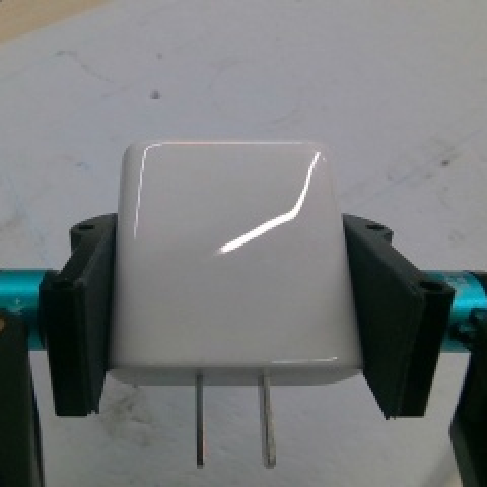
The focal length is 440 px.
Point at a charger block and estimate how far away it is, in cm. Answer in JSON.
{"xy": [232, 307], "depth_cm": 7.6}
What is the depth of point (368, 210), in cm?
19.9
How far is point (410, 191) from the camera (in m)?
0.204
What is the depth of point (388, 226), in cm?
19.5
